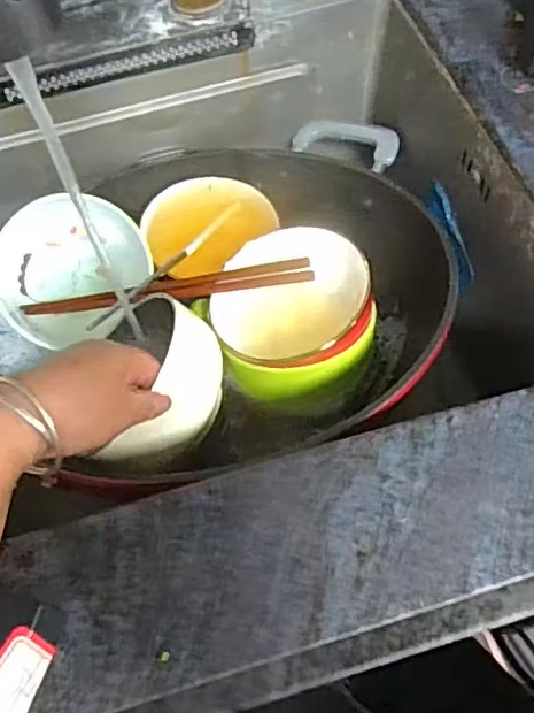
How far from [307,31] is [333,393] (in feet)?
1.004

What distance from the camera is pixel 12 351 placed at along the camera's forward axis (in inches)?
20.52

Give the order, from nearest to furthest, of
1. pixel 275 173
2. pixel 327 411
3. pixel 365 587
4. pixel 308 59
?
pixel 365 587 < pixel 327 411 < pixel 308 59 < pixel 275 173

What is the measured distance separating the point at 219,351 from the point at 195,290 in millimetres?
63

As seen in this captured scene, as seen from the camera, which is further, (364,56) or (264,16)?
(364,56)

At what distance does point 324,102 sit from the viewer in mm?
621

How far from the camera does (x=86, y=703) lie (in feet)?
0.974

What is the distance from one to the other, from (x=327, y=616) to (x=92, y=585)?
0.358 ft

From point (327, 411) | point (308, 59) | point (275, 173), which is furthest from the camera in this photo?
point (275, 173)

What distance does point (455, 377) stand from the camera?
0.551 m

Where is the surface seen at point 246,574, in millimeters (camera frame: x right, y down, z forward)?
(-10, 100, 318)

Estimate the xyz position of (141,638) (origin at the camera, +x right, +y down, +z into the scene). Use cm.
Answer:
(-5.6, 12.6, 30.8)

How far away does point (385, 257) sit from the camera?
0.573m

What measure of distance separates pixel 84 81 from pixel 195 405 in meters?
0.275

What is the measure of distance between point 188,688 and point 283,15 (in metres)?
0.485

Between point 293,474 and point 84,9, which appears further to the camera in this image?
point 84,9

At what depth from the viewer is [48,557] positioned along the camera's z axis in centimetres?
32.6

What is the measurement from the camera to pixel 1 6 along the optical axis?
0.799 feet

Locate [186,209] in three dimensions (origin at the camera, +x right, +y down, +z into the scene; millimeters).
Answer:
(-71, -130, 579)

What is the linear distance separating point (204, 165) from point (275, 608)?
451 millimetres

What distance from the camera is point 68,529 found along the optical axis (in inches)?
13.04

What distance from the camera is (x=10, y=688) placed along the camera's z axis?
0.250 m
